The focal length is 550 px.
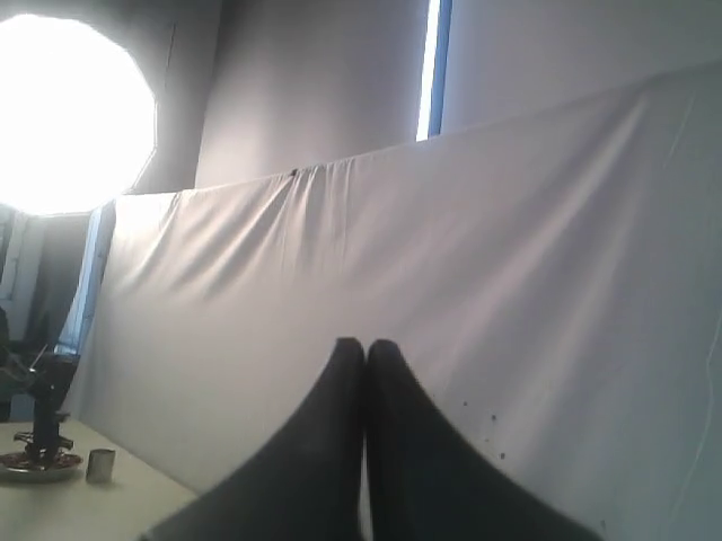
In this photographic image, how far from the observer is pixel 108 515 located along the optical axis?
4.698ft

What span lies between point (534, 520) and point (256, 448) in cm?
152.5

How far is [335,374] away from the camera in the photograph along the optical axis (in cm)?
9.9

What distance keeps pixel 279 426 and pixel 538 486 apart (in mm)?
718

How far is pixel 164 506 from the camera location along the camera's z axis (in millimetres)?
1538

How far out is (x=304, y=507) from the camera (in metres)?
0.06

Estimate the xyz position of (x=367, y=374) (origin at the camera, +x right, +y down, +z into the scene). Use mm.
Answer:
(1, 23, 100)

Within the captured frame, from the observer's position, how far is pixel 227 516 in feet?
0.19

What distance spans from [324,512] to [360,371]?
4.1 centimetres

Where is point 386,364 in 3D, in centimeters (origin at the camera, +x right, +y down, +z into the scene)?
(0.5, 2.2, 10.3)

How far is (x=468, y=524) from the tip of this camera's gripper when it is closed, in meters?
0.06

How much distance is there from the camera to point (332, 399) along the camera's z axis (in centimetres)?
9.0

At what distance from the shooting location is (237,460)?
152.7cm

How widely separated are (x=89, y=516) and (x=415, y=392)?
5.324 feet

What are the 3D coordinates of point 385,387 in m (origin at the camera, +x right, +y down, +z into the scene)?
(0.004, 0.024, 0.094)

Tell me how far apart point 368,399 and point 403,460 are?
0.079ft

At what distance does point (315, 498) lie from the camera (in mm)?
63

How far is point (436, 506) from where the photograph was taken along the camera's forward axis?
6.2 cm
